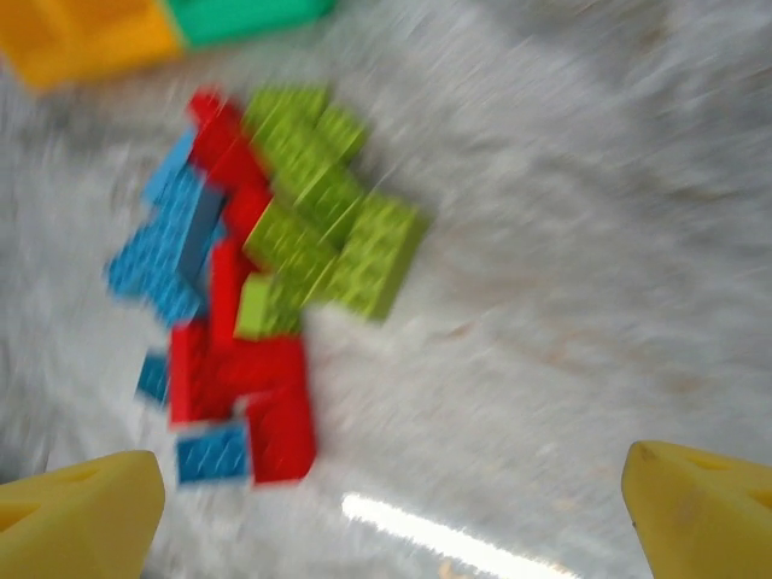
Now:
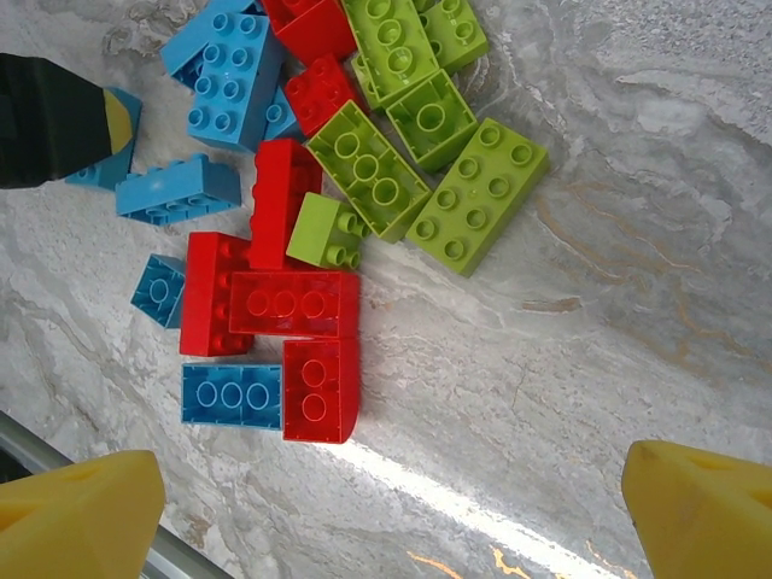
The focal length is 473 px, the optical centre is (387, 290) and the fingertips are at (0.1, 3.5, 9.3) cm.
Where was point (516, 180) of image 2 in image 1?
[395, 238]
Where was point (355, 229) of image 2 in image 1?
[287, 303]
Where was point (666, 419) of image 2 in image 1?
[556, 416]
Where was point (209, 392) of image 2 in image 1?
[197, 458]
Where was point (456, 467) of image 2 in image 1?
[399, 491]
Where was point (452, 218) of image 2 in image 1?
[354, 278]
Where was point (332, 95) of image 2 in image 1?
[254, 210]
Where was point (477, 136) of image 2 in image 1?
[360, 212]
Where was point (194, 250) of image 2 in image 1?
[173, 340]
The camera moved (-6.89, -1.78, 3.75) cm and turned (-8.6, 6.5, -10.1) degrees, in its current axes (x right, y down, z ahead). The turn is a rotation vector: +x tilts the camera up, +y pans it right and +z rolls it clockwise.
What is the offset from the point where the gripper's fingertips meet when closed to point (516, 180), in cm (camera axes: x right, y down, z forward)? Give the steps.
In image 1: (395, 238)
Lens distortion: small
With the camera's turn undone = (395, 238) rotated by (8.6, -6.5, 10.1) degrees = (357, 162)
Shift in x = 357 − 516 = -159 px
Pixels from centre = 357 − 387 = -30 px
Depth = (focal length × move right − pixels from centre × move ahead) / shift = (473 × (-6.89) − (-30) × 3.75) / (-159) = (-3258.97 − (-112.5)) / (-159) = -3146.47 / (-159) = 19.8 cm
Right of the camera = (x − centre x) × depth / focal length = (516 − 387) × 19.8 / 473 = 5.4 cm
Down from the camera = (y − centre y) × depth / focal length = (180 − 290) × 19.8 / 473 = -4.6 cm
From the fingertips = (right, down, depth) − fingertips = (5.4, -4.6, 19.8) − (0.1, 3.5, 9.3) = (5.3, -8.1, 10.5) cm
If I closed now, would that point be between the fingertips? no
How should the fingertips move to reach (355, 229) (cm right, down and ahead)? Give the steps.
In image 1: (287, 303)
Lens distortion: small
With the camera's turn undone = (287, 303) rotated by (8.6, -6.5, 10.1) degrees = (234, 208)
Shift in x = 234 − 355 = -121 px
Pixels from centre = 234 − 387 = -153 px
Depth = (focal length × move right − pixels from centre × move ahead) / shift = (473 × (-6.89) − (-153) × 3.75) / (-121) = (-3258.97 − (-573.75)) / (-121) = -2685.22 / (-121) = 22.2 cm
Right of the camera = (x − centre x) × depth / focal length = (355 − 387) × 22.2 / 473 = -1.5 cm
Down from the camera = (y − centre y) × depth / focal length = (229 − 290) × 22.2 / 473 = -2.9 cm
From the fingertips = (right, down, depth) − fingertips = (-1.5, -2.9, 22.2) − (0.1, 3.5, 9.3) = (-1.6, -6.4, 12.9) cm
If I closed now, would that point be between the fingertips? no
